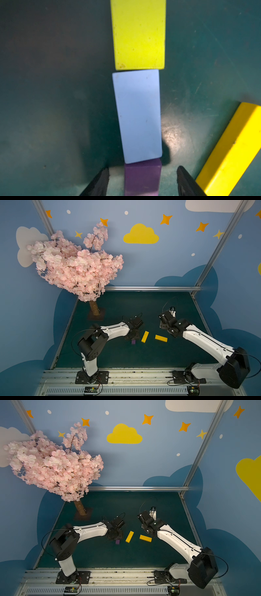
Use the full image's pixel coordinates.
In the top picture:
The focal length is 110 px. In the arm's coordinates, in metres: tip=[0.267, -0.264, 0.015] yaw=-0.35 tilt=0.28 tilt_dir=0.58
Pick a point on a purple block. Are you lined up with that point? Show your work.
Purple block: pixel (142, 178)
Spot straight below the gripper: (142, 166)
Gap right in the image ≈ -0.002 m
Gap up in the image ≈ 0.002 m
Image right, in the arm's axes = (cos(yaw), sin(yaw)) = (cos(-0.35), sin(-0.35)) = (0.939, -0.343)
Image up, in the arm's axes = (-sin(yaw), cos(yaw)) = (0.343, 0.939)
Move = gap right × image right + gap up × image up = -0.002 × (0.939, -0.343) + 0.002 × (0.343, 0.939) = (-0.001, 0.003) m
Target = tip + move = (0.267, -0.264) + (-0.001, 0.003) = (0.266, -0.261) m
Length of the move = √((-0.001)² + 0.003²) = 0.003 m
Lined up (within 0.02 m)? 0.003 < 0.02, so yes
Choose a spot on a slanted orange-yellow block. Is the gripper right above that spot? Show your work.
Slanted orange-yellow block: pixel (236, 149)
Spot straight below the gripper: (142, 166)
Gap right in the image ≈ 0.083 m
Gap up in the image ≈ 0.013 m
Image right, in the arm's axes = (cos(yaw), sin(yaw)) = (cos(-0.35), sin(-0.35)) = (0.939, -0.343)
Image up, in the arm's axes = (-sin(yaw), cos(yaw)) = (0.343, 0.939)
Move = gap right × image right + gap up × image up = 0.083 × (0.939, -0.343) + 0.013 × (0.343, 0.939) = (0.082, -0.016) m
Target = tip + move = (0.267, -0.264) + (0.082, -0.016) = (0.349, -0.280) m
Length of the move = √(0.082² + (-0.016)²) = 0.084 m
Lined up (within 0.02 m)? 0.084 ≥ 0.02, so no
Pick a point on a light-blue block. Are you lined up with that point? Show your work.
Light-blue block: pixel (138, 115)
Spot straight below the gripper: (142, 166)
Gap right in the image ≈ -0.005 m
Gap up in the image ≈ 0.048 m
Image right, in the arm's axes = (cos(yaw), sin(yaw)) = (cos(-0.35), sin(-0.35)) = (0.939, -0.343)
Image up, in the arm's axes = (-sin(yaw), cos(yaw)) = (0.343, 0.939)
Move = gap right × image right + gap up × image up = -0.005 × (0.939, -0.343) + 0.048 × (0.343, 0.939) = (0.012, 0.047) m
Target = tip + move = (0.267, -0.264) + (0.012, 0.047) = (0.279, -0.217) m
Length of the move = √(0.012² + 0.047²) = 0.049 m
Lined up (within 0.02 m)? 0.049 ≥ 0.02, so no
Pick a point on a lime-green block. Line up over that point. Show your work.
Lime-green block: pixel (139, 34)
Spot straight below the gripper: (142, 166)
Gap right in the image ≈ -0.004 m
Gap up in the image ≈ 0.092 m
Image right, in the arm's axes = (cos(yaw), sin(yaw)) = (cos(-0.35), sin(-0.35)) = (0.939, -0.343)
Image up, in the arm's axes = (-sin(yaw), cos(yaw)) = (0.343, 0.939)
Move = gap right × image right + gap up × image up = -0.004 × (0.939, -0.343) + 0.092 × (0.343, 0.939) = (0.028, 0.088) m
Target = tip + move = (0.267, -0.264) + (0.028, 0.088) = (0.295, -0.176) m
Length of the move = √(0.028² + 0.088²) = 0.092 m
Lined up to begin with (within 0.02 m)? 0.092 ≥ 0.02, so no
